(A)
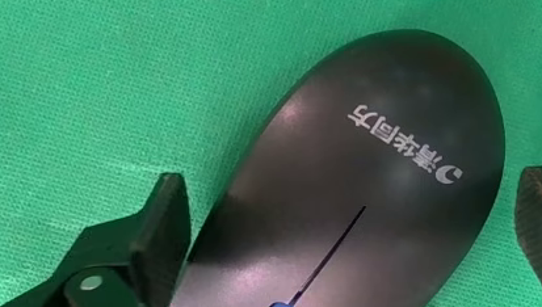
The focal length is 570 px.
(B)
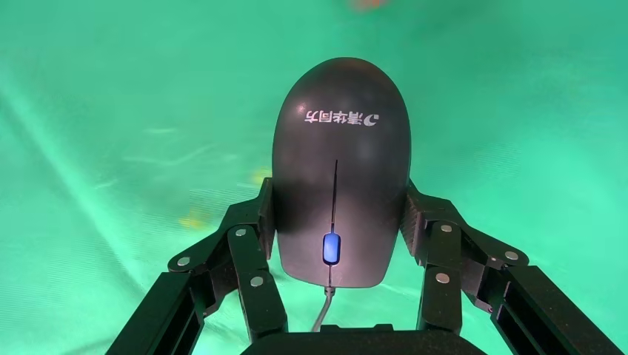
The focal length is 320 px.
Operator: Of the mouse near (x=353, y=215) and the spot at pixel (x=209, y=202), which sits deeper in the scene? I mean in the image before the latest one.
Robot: the spot at pixel (x=209, y=202)
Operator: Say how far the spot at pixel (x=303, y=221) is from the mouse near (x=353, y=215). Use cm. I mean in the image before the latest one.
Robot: approximately 1.2cm
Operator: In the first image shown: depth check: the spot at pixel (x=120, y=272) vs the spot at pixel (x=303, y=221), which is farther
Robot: the spot at pixel (x=303, y=221)
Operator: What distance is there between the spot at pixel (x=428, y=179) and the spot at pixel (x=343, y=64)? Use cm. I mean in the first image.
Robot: approximately 3.5cm
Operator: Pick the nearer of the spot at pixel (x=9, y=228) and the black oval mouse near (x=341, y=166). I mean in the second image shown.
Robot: the black oval mouse near (x=341, y=166)
